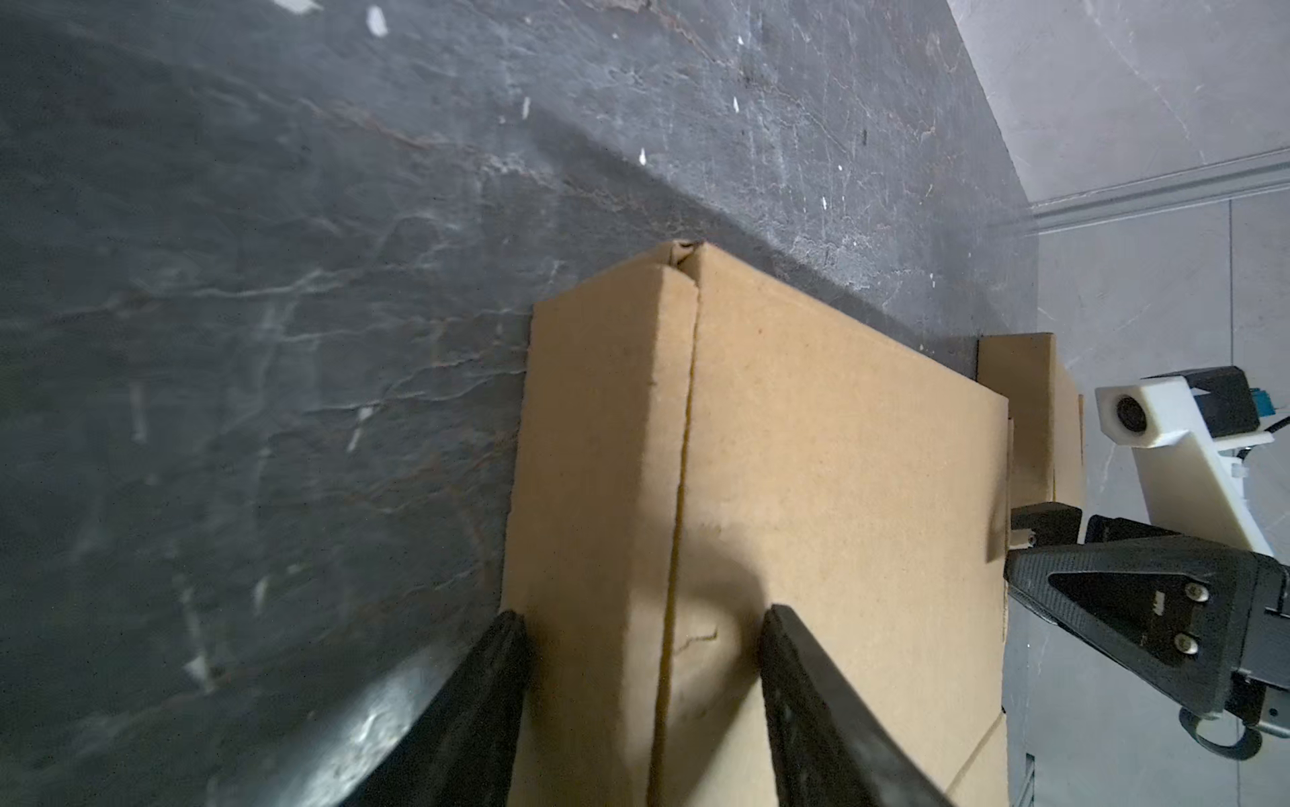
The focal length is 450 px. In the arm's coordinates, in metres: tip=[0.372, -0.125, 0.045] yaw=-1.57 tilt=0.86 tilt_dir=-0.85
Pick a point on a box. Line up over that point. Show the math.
Box: at (754, 458)
Spot straight below the gripper: (640, 643)
Error right in the image: about 0.016 m
Error up in the image: about 0.036 m
Image right, in the arm's axes = (cos(yaw), sin(yaw)) = (cos(-1.57), sin(-1.57)) = (0.001, -1.000)
Image up, in the arm's axes = (-sin(yaw), cos(yaw)) = (1.000, 0.001)
Move = error right * image right + error up * image up = 0.016 * (0.001, -1.000) + 0.036 * (1.000, 0.001) = (0.036, -0.016) m
Goal = tip + move = (0.372, -0.125) + (0.036, -0.016) = (0.408, -0.141) m
Length of the move = sqrt(0.036^2 + (-0.016)^2) = 0.039 m
Lined up before the move (within 0.02 m)? 0.039 >= 0.02, so no
